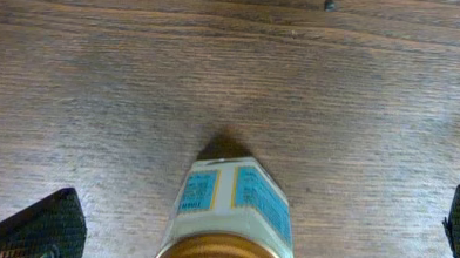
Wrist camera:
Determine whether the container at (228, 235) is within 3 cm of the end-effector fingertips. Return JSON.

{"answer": true}

